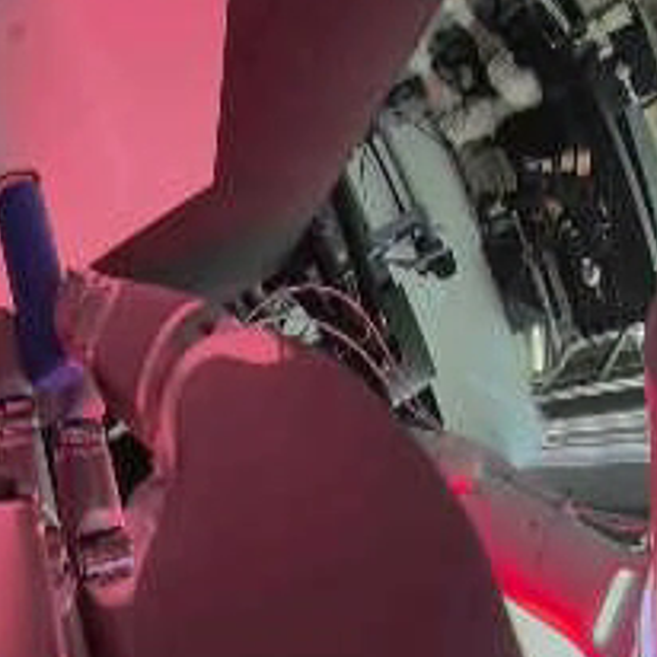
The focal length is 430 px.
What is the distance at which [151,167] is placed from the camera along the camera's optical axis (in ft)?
0.56

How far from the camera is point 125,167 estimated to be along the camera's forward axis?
0.16 meters

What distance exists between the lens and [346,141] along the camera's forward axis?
1.076 feet

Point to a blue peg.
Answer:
(30,282)

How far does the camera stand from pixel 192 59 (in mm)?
134

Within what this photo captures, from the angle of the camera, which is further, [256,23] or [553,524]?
[553,524]

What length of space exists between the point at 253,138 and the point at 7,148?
0.462 feet

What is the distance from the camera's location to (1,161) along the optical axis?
0.321ft

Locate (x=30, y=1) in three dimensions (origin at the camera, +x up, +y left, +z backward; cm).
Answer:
(6.2, 5.7, -7.2)

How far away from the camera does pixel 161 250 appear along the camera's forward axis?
0.890 ft

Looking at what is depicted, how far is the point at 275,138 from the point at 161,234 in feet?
0.27

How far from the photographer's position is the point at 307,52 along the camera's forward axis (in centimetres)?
18.3

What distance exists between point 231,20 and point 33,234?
84mm

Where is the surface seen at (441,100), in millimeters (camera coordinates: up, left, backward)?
(1042, -688, -2464)

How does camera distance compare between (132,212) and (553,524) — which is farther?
(553,524)

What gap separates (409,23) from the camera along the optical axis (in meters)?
0.22

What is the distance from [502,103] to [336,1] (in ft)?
8.72

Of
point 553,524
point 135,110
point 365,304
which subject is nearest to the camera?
point 135,110
